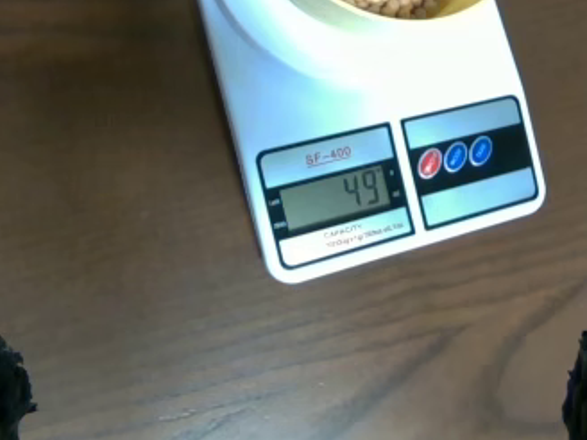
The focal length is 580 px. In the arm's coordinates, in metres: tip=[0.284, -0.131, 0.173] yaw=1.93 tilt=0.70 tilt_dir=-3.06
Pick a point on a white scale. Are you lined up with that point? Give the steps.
White scale: at (382, 124)
Where the gripper would land if lowered straight down: (207, 327)
Gap right in the picture ≈ 0.075 m
Gap up in the picture ≈ 0.096 m
Picture right, in the arm's axes = (cos(yaw), sin(yaw)) = (cos(1.93), sin(1.93)) = (-0.352, 0.936)
Picture up, in the arm's axes = (-sin(yaw), cos(yaw)) = (-0.936, -0.352)
Move = gap right × picture right + gap up × picture up = 0.075 × (-0.352, 0.936) + 0.096 × (-0.936, -0.352) = (-0.116, 0.036) m
Target = tip + move = (0.284, -0.131) + (-0.116, 0.036) = (0.168, -0.095) m
Distance to move = √((-0.116)² + 0.036²) = 0.121 m
Lined up (within 0.02 m)? 0.121 ≥ 0.02, so no
